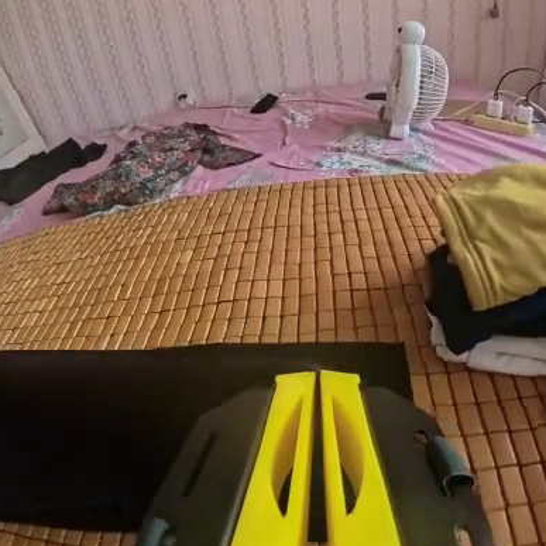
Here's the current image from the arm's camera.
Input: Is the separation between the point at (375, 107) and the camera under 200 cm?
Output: Yes.
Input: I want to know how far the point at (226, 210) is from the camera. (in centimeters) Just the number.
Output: 79.5
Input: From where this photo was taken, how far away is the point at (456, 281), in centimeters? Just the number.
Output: 38.6
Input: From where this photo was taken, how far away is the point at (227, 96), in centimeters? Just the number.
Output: 179.9
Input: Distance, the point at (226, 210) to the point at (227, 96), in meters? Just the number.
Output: 1.231
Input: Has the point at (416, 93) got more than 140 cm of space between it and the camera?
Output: No.
